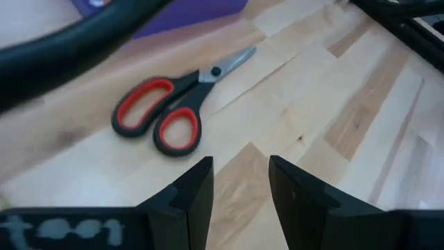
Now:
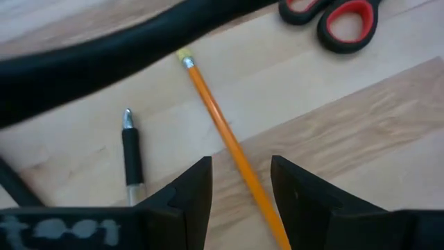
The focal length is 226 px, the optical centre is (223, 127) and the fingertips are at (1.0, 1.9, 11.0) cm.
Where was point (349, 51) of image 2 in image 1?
[184, 153]
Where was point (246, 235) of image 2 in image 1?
out of view
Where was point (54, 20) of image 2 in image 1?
out of view
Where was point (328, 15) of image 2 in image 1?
[160, 125]
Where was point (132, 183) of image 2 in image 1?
out of view
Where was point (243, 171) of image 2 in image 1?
out of view
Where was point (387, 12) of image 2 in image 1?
[207, 113]
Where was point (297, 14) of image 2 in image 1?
[131, 128]
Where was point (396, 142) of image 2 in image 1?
[241, 225]
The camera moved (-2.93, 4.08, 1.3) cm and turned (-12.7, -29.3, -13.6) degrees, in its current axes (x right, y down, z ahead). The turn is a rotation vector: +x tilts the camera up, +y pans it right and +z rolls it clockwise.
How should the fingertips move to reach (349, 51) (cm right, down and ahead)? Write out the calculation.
Match in image 1: (184, 153)
Lens distortion: small
Corrected for the turn = (184, 153) rotated by (12.7, 29.3, 13.6) degrees = (303, 106)
Disparity in y = 106 - 51 = 55 px
Pixels from centre = 106 - 127 = -21 px
Depth = (focal length · move down - pixels from centre · move ahead) / disparity = (226 · 4.08 - (-21) · 1.3) / 55 = (922.08 - (-27.3)) / 55 = 949.38 / 55 = 17.3 cm
Right of the camera ≈ 9.8 cm
Down from the camera ≈ -5.9 cm
Offset = (right, down, depth) - fingertips = (9.8, -5.9, 17.3) - (1.0, 1.9, 11.0) = (8.8, -7.8, 6.3) cm
Between the fingers? no
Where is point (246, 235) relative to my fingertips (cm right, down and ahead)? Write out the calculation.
Match in image 1: out of view, so can't triangulate
Depth by eye ≈ 14.7 cm
Right of the camera = (x - centre x) · depth / focal length = (246 - 223) · 14.7 / 226 = 1.5 cm
Down from the camera = (y - centre y) · depth / focal length = (235 - 127) · 14.7 / 226 = 7.0 cm
Offset = (right, down, depth) - fingertips = (1.5, 7.0, 14.7) - (1.0, 1.9, 11.0) = (0.5, 5.1, 3.7) cm
Between the fingers? no
